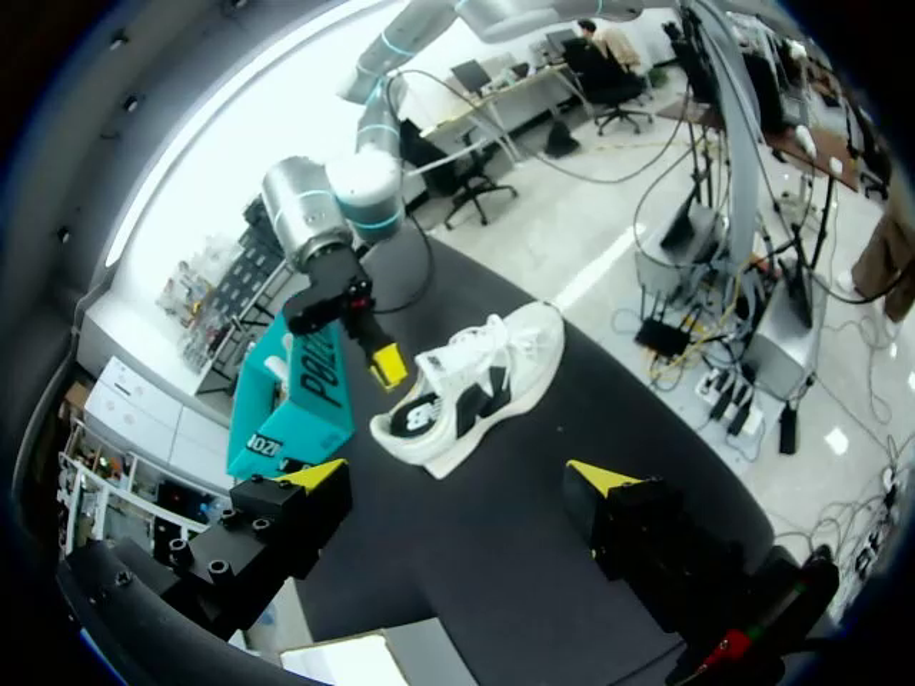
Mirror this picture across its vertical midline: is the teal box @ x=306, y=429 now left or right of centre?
right
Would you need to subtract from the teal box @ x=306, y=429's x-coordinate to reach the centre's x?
no
